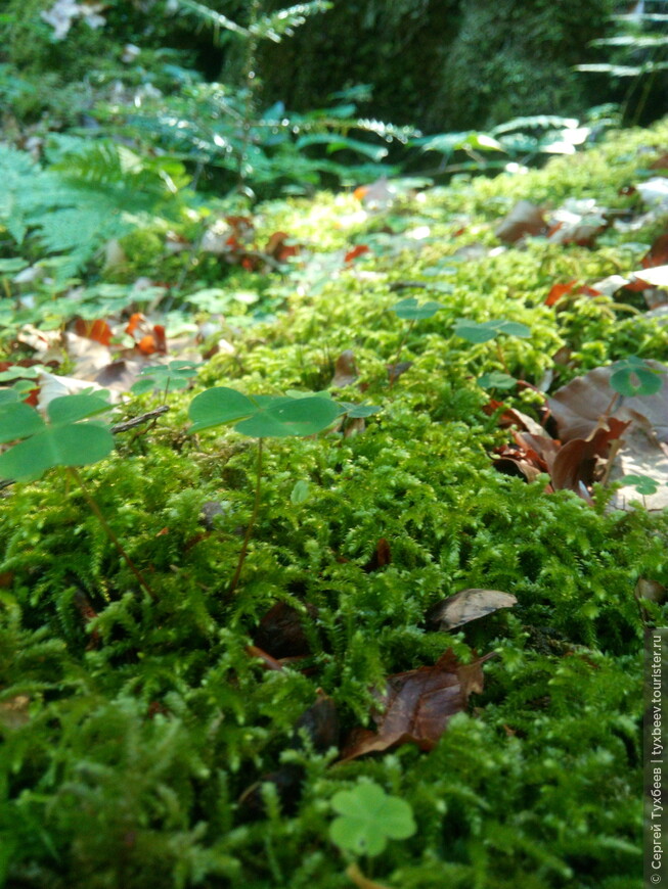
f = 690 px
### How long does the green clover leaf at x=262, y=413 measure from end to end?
35 millimetres

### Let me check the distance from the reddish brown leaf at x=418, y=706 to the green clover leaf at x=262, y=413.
72 millimetres

